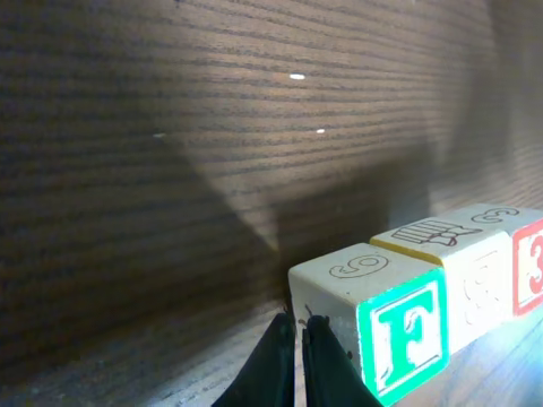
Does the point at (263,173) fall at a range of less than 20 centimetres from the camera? Yes
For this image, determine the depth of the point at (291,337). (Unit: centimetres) Its depth is about 8.4 centimetres.
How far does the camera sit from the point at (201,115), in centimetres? Roughly 8.9 centimetres from the viewpoint.
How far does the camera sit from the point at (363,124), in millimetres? The camera is 127 millimetres from the point at (363,124).
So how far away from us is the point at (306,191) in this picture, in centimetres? 11.3 centimetres from the camera.
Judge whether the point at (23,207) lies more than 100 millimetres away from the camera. No
